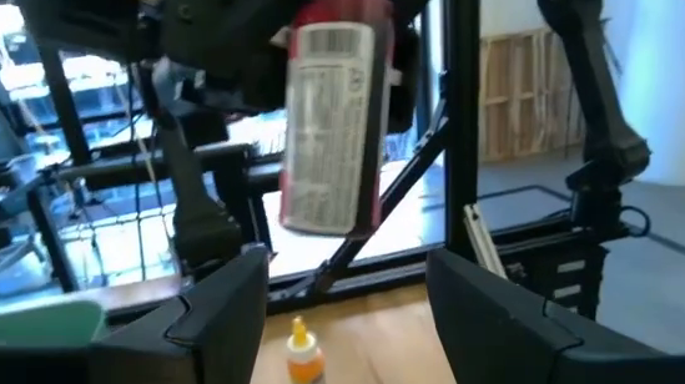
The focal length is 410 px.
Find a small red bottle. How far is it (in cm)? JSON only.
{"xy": [343, 33], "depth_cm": 12.3}
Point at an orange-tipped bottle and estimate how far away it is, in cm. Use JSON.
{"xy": [307, 359], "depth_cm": 36.8}
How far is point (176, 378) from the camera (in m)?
0.052
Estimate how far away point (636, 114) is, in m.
2.796
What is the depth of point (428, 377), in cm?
43.6
